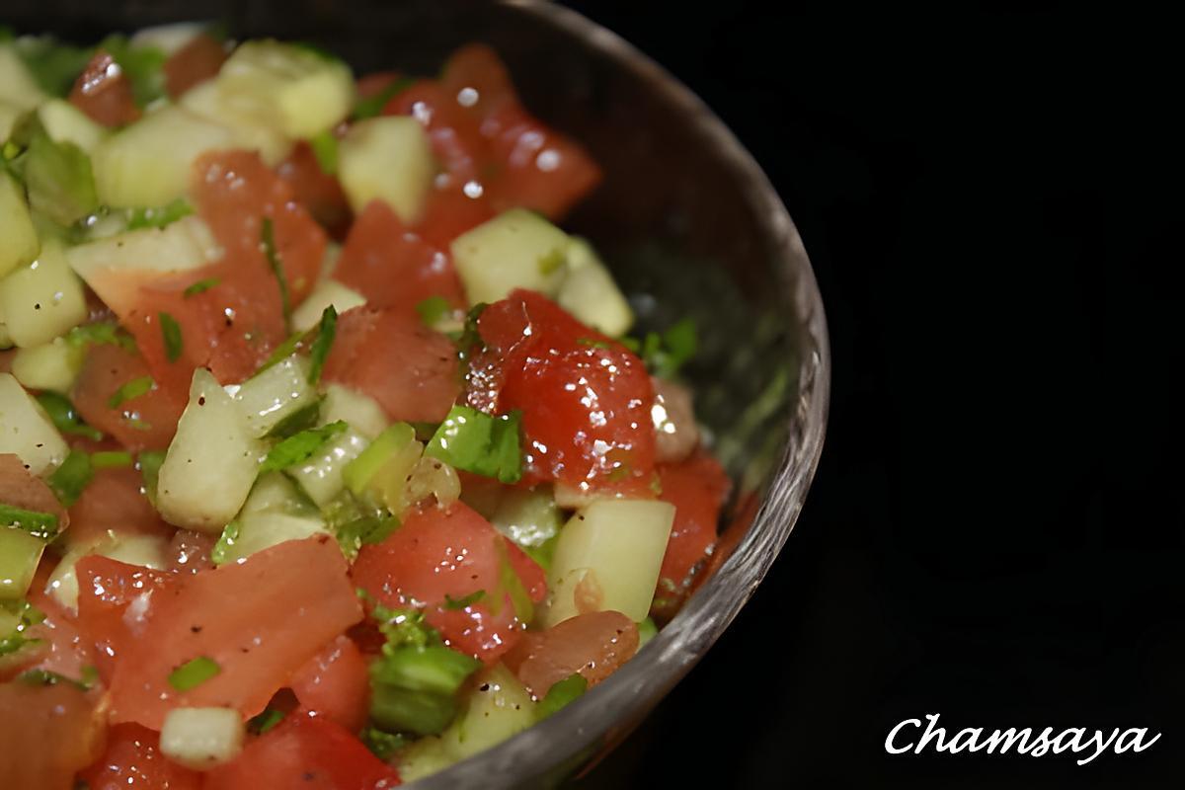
Q1. distance camera the diced cucumber located at (x=207, y=459)
A1. 6 inches.

Q2. distance camera the green herb leaf located at (x=275, y=263)
A2. 7 inches.

Q3. distance camera the spot at (x=1177, y=383)
A3. 9 inches.

Q4. distance camera the chopped tomato located at (x=236, y=630)
A4. 6 inches.

Q5. distance camera the spot at (x=995, y=345)
A5. 9 inches.

